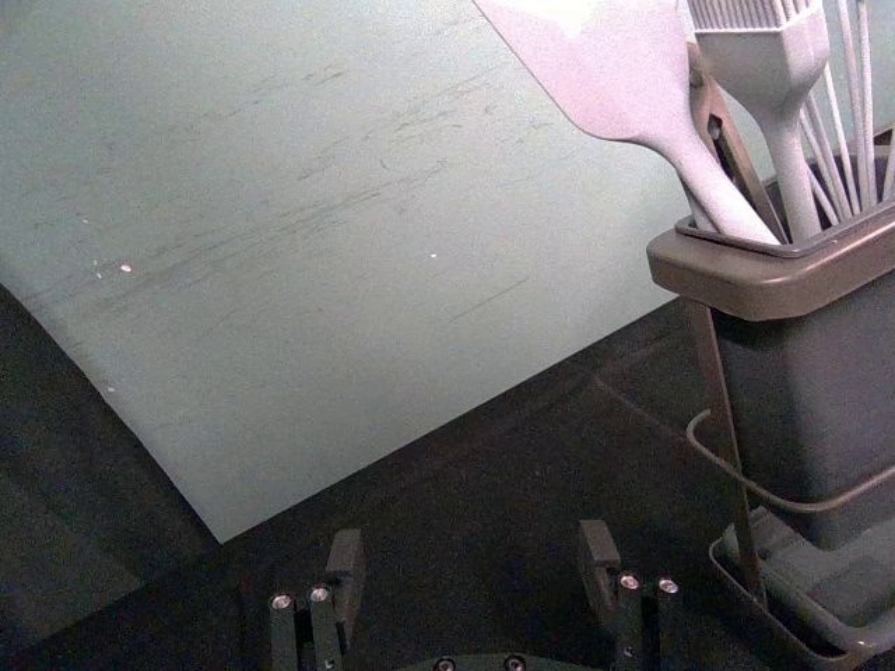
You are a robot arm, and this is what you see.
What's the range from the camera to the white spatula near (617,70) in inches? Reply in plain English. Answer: Roughly 6.5in from the viewpoint.
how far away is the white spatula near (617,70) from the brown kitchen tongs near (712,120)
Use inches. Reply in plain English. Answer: Roughly 1.7in.
